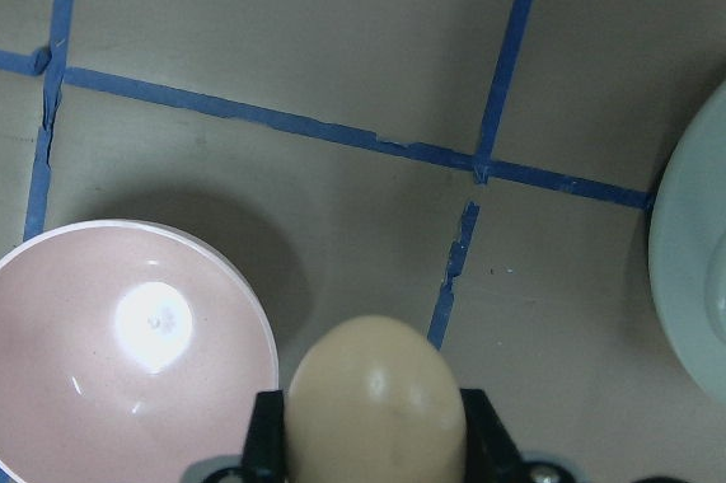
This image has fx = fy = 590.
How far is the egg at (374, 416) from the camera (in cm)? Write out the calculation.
True span ~ 4.2 cm
Edge pixels: (285, 416), (464, 416)
Span in the image = 464 - 285 = 179 px
Distance from the camera = focal length * true span / span in the image = 590 * 4.2 / 179 = 13.8 cm
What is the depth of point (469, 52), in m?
0.322
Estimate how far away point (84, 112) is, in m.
0.319
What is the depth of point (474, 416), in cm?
14.1
